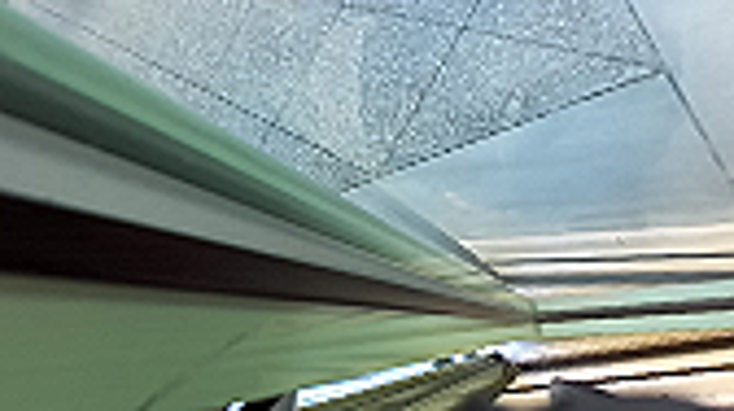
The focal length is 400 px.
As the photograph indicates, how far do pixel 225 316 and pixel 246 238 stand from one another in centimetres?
3.7

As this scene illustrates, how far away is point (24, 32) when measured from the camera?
4.73 inches

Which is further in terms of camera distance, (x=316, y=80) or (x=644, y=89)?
(x=316, y=80)

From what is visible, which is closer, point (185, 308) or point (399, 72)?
point (185, 308)

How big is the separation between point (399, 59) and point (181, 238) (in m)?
1.134

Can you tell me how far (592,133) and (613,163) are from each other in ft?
0.279

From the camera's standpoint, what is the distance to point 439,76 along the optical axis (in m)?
1.111

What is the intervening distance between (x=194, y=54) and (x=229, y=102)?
0.966 feet

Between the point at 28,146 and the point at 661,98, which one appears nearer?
the point at 28,146

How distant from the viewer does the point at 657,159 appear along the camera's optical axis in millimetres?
863

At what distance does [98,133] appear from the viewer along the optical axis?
0.140m

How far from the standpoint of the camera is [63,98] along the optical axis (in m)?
0.128

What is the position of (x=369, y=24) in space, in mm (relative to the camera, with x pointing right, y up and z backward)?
(11, 566, -1229)

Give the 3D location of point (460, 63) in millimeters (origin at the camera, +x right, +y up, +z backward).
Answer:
(260, 390, -1083)

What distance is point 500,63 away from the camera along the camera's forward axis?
40.64 inches

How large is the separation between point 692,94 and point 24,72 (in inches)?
43.10

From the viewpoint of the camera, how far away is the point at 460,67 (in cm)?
108.2

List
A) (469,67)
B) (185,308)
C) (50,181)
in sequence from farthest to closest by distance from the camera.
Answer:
(469,67) → (185,308) → (50,181)

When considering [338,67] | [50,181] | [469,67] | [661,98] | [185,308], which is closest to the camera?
[50,181]

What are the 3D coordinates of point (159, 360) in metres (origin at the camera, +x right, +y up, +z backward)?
(-0.083, -0.063, -0.159)

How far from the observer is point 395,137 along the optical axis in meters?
1.167

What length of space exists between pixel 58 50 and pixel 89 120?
0.023 m

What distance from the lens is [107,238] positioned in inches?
4.98
